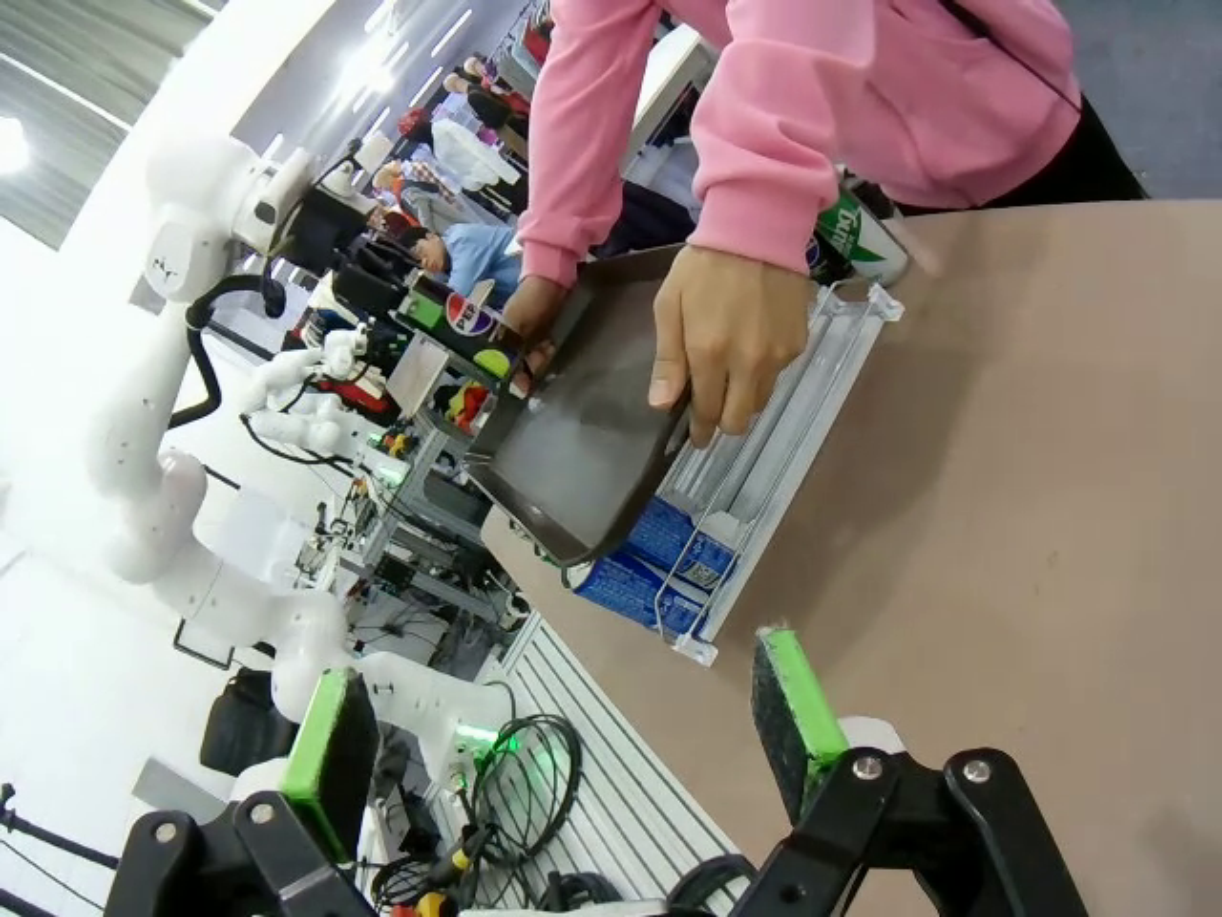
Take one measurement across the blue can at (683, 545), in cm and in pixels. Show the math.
Physical size ≈ 4.2 cm
Edges: (670, 570), (694, 527)
Apparent size = √((694 − 670)² + (570 − 527)²) = 49 px
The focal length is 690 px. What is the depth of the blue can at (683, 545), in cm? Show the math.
Depth = focal length × physical size / apparent size = 690 × 4.2 / 49 = 59.1 cm
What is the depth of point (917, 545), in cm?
47.6
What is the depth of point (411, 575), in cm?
280.1
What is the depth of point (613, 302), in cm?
74.0
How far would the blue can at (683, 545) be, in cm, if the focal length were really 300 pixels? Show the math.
Depth = focal length × physical size / apparent size = 300 × 4.2 / 49 = 25.7 cm
